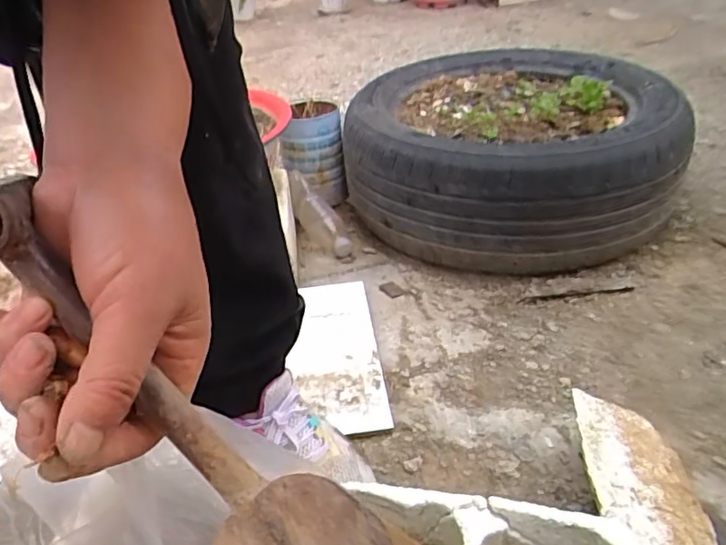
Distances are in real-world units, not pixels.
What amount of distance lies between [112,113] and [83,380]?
0.104m

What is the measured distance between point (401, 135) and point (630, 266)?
39.7 centimetres

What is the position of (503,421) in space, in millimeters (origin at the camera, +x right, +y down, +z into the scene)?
(164, 174, 677)

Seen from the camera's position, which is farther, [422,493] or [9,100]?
[9,100]

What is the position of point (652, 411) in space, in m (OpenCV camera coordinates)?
(0.329, 0.159, 0.657)

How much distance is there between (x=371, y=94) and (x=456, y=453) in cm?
67.0

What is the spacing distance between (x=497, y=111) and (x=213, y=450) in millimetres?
880

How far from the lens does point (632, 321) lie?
0.743m

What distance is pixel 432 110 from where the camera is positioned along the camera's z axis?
1.045 m

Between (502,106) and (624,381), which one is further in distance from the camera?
(502,106)

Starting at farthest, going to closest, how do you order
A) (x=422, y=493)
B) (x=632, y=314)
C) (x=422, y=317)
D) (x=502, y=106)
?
(x=502, y=106)
(x=422, y=317)
(x=632, y=314)
(x=422, y=493)

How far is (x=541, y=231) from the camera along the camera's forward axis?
0.820m

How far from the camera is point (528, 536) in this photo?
47.3 centimetres

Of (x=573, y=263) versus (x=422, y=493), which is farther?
(x=573, y=263)

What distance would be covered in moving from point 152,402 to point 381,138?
725 millimetres

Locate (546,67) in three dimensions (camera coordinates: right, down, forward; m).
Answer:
(0.364, -0.405, 1.144)

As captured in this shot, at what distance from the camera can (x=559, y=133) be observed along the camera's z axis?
913 mm

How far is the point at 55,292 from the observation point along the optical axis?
0.715ft

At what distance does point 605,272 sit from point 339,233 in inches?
16.69

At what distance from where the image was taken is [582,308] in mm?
798

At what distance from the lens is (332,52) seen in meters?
2.195

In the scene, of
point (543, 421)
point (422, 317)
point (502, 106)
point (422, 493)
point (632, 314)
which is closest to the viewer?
point (422, 493)

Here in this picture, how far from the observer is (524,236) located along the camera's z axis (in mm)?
829
